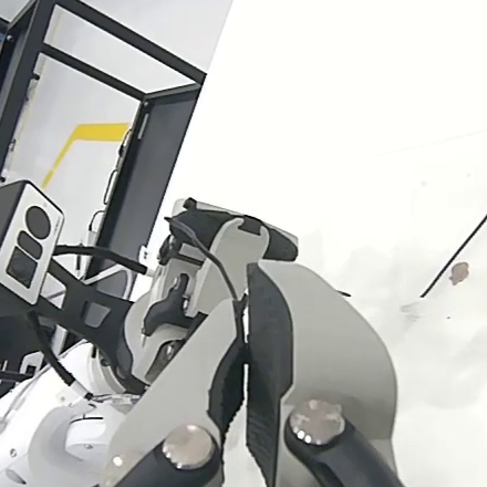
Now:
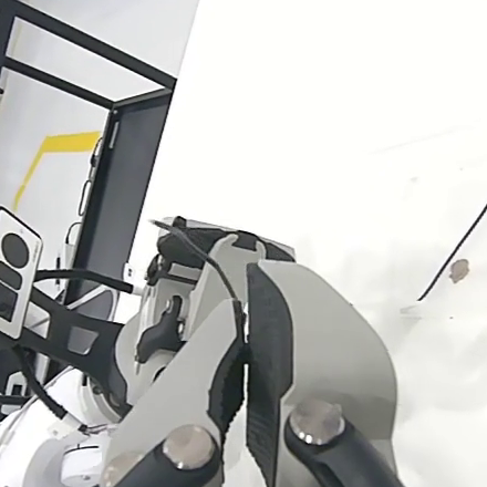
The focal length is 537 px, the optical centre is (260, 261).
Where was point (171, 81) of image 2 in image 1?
[200, 76]
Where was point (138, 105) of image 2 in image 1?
[168, 98]
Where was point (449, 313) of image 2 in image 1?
[447, 313]
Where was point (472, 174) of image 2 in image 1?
[476, 181]
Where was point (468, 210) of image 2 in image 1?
[473, 215]
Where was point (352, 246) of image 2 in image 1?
[360, 244]
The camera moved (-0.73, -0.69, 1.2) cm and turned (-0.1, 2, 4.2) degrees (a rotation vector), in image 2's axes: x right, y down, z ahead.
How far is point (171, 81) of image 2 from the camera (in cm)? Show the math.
Same point in image 1: (200, 76)
Lens distortion: small
Without the rotation = (200, 76) rotated by (0.1, -2, -4.2) degrees = (167, 80)
Shift in x = 167 - 171 = -4 px, too small to triangulate
Depth by eye: about 109.6 cm
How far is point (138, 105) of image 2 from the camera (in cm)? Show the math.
Same point in image 1: (168, 98)
Lens distortion: small
Without the rotation = (168, 98) rotated by (0.1, -2, -4.2) degrees = (137, 104)
Shift in x = 137 - 138 = -1 px, too small to triangulate
Depth by eye: about 124.7 cm
